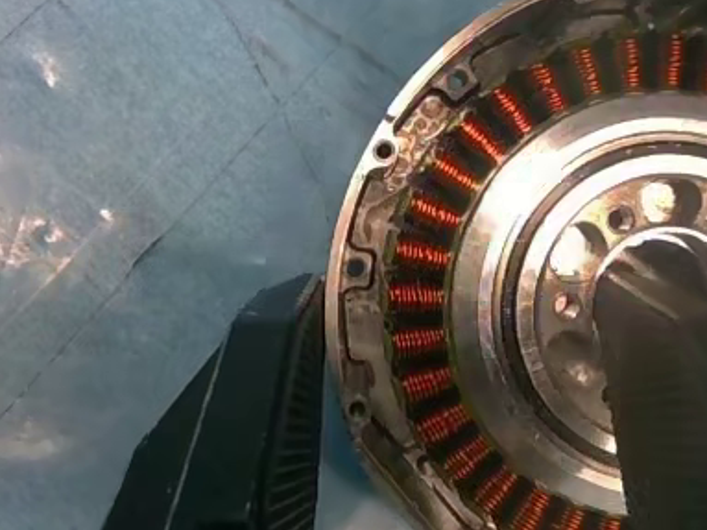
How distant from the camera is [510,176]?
0.099m

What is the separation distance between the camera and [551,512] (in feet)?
0.332

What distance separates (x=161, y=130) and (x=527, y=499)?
0.078 metres

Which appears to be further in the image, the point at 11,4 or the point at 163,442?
the point at 11,4

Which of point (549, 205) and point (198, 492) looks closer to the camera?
point (198, 492)

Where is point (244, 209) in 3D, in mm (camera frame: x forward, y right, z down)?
(120, -18, -9)

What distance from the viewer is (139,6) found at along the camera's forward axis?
11.7 cm

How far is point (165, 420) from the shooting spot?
0.231 ft

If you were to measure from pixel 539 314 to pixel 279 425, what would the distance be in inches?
1.76

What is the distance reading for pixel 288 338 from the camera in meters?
0.079

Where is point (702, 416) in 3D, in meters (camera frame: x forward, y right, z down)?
(0.070, 0.034, 0.015)

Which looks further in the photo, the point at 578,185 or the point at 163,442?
the point at 578,185

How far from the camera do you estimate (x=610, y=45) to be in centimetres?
9.8

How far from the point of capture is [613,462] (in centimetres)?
10.0

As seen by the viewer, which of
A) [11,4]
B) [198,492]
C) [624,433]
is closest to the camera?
[198,492]

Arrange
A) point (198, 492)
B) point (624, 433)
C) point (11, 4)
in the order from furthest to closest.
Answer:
point (11, 4)
point (624, 433)
point (198, 492)

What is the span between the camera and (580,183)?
9.8 centimetres

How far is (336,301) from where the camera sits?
0.317ft

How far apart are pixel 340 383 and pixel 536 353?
27 mm

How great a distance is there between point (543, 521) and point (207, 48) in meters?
0.089

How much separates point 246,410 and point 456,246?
4.2 centimetres

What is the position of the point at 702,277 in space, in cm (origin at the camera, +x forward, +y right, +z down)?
(10.0, 4.9, 0.2)

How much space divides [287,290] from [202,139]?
39 millimetres
